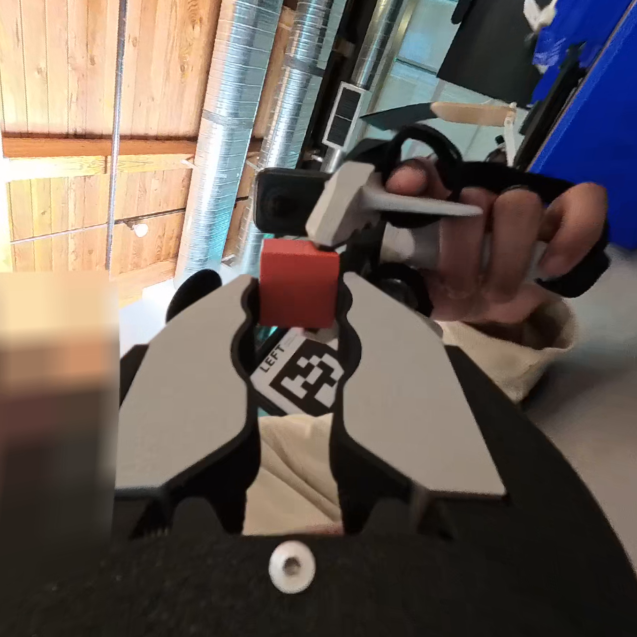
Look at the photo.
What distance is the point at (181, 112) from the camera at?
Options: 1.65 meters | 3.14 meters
3.14 meters
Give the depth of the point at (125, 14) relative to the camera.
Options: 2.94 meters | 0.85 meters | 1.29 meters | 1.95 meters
1.95 meters
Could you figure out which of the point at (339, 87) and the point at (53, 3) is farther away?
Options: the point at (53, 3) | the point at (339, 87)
the point at (339, 87)
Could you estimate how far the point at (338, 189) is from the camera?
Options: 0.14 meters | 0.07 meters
0.14 meters
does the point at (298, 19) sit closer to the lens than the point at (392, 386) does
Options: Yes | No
No
